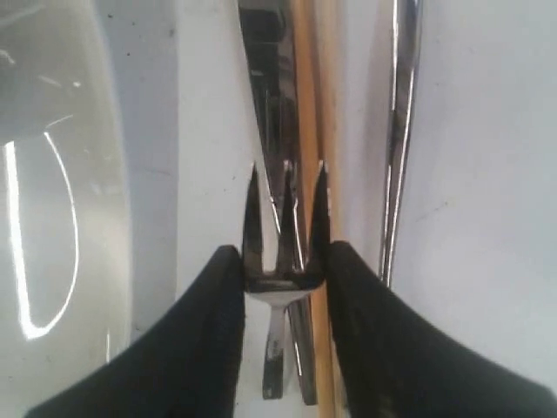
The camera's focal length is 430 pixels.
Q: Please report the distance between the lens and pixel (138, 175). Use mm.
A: 168
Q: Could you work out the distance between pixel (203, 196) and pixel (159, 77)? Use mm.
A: 48
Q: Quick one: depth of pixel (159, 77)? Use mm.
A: 158
